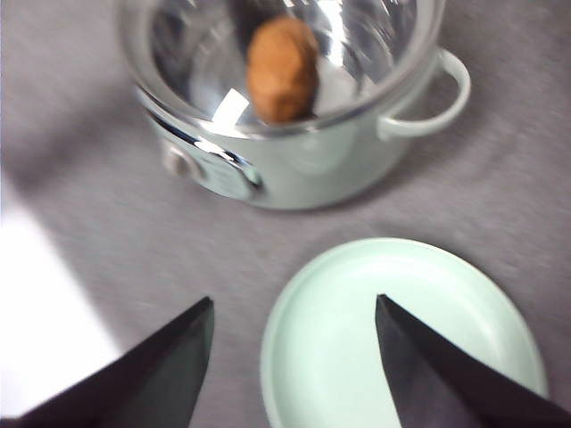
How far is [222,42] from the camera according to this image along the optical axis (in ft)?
1.308

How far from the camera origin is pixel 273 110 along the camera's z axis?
33.4cm

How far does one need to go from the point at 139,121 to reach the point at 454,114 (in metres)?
0.331

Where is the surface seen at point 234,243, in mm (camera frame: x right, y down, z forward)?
(-55, 29, 379)

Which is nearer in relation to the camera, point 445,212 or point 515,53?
point 445,212

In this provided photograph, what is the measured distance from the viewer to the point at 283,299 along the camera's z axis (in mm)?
327

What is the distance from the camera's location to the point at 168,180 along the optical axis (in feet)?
1.352

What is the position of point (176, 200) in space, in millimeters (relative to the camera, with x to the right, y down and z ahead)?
(-117, -13, 403)

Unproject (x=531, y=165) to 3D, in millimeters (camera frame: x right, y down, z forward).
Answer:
(219, -44, 373)

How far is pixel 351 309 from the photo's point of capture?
1.108ft

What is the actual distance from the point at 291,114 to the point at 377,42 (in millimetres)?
107

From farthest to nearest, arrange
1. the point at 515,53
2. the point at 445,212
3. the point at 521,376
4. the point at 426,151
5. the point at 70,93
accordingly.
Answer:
the point at 70,93 → the point at 515,53 → the point at 426,151 → the point at 445,212 → the point at 521,376

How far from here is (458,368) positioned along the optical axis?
0.083 metres

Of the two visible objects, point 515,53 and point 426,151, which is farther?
point 515,53

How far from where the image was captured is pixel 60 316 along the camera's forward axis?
0.373 meters

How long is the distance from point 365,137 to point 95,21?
0.423 meters

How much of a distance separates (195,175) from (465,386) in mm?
274

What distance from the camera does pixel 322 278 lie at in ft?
1.116

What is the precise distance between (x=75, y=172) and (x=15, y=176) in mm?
70

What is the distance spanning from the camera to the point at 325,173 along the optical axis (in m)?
0.302

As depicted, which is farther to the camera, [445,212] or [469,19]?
[469,19]

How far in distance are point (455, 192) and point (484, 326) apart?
0.397 feet

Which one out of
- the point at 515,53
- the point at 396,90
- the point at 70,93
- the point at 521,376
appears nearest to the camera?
the point at 396,90
